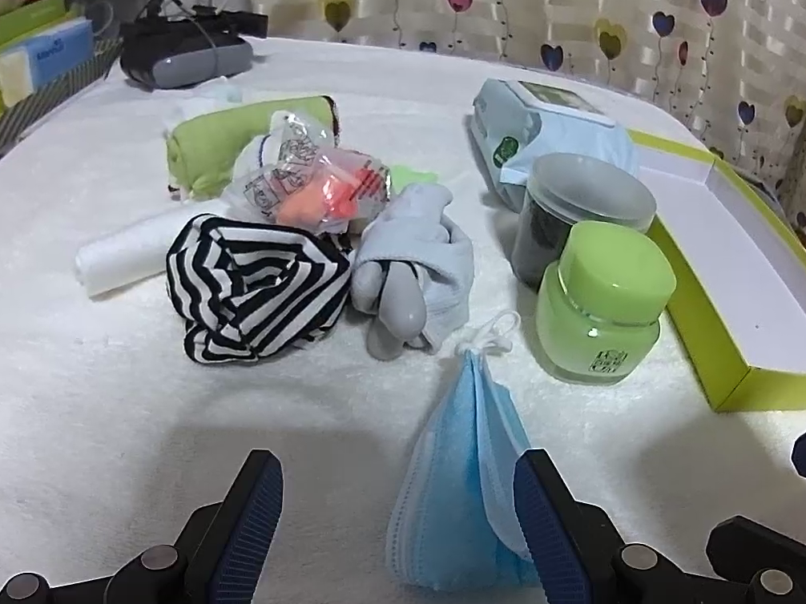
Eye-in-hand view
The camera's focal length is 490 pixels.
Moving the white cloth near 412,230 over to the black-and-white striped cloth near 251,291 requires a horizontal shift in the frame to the left.
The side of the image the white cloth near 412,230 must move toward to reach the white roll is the left.
